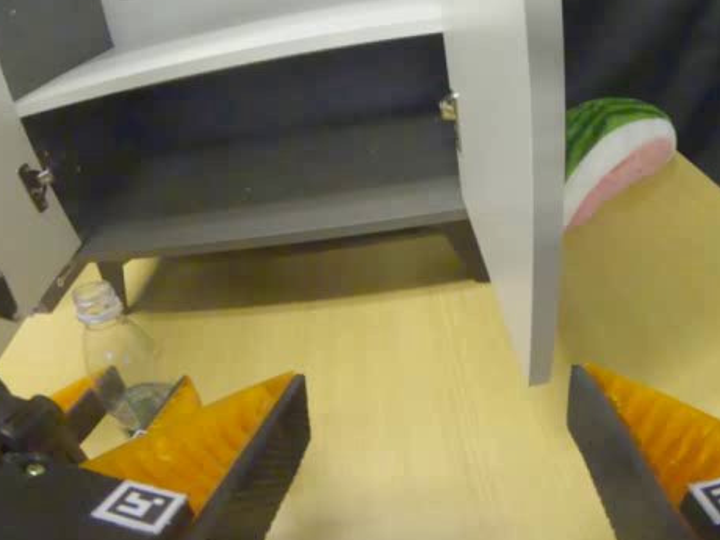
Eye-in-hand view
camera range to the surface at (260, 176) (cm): 62
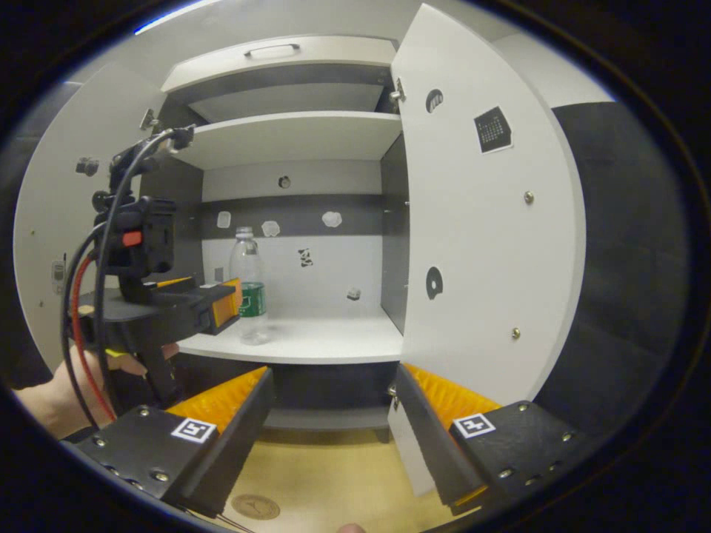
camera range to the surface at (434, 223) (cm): 27
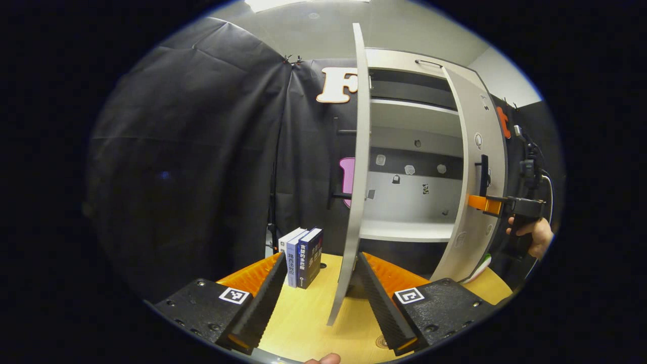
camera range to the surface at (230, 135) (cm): 52
